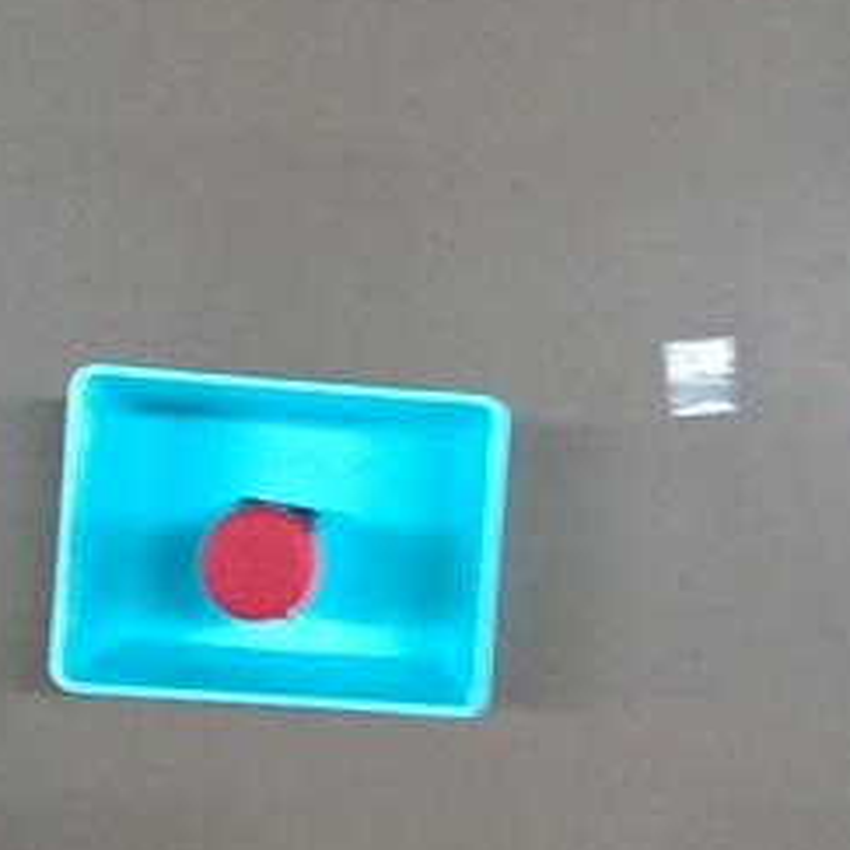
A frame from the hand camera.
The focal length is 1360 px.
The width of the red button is 1.5 in.
